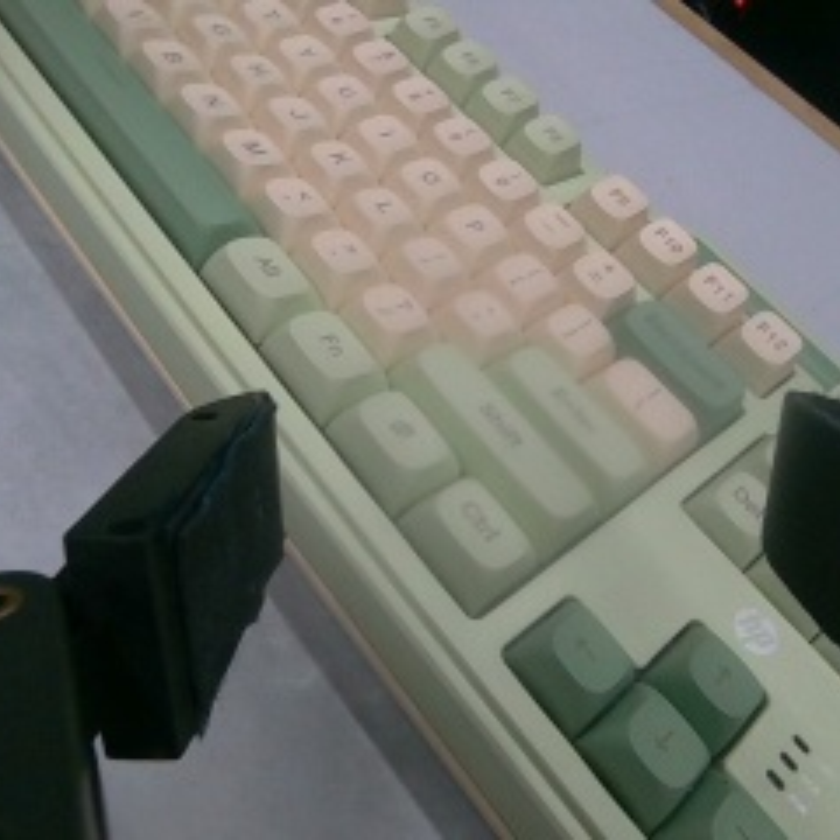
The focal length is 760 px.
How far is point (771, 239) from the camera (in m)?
0.313
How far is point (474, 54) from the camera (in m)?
0.231
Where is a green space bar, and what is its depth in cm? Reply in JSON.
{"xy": [183, 194], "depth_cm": 16.5}
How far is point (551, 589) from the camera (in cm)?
14.4
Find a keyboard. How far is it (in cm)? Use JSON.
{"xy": [355, 232], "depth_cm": 18.1}
